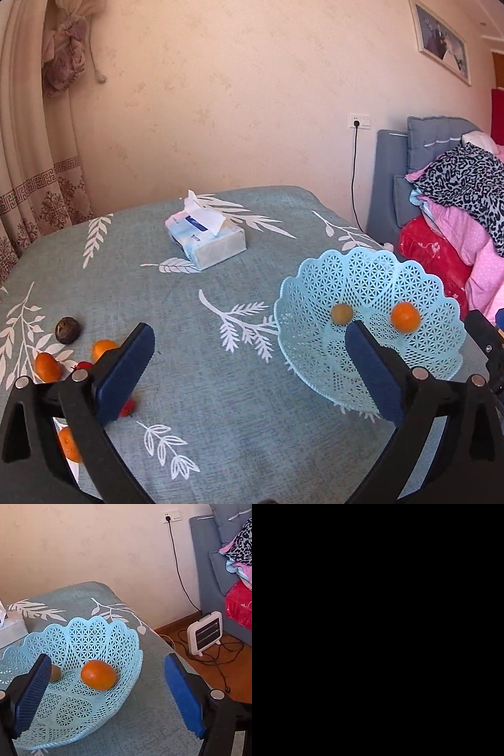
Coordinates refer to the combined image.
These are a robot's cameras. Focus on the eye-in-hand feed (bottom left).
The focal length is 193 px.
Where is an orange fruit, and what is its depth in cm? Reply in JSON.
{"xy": [99, 674], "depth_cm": 20.5}
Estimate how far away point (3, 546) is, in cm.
105.3
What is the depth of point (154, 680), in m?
0.209
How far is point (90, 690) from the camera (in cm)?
22.3
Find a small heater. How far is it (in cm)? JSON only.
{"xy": [205, 632], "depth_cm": 116.6}
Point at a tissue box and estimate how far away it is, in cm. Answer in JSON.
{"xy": [4, 629], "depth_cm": 38.5}
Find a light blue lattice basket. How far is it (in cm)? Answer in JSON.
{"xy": [108, 633], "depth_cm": 26.2}
